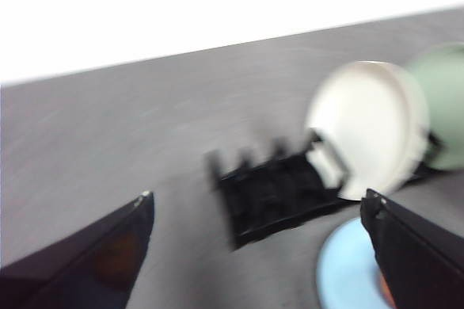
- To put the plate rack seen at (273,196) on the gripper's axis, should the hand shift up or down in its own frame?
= down
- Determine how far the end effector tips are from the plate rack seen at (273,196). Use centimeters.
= 40.7
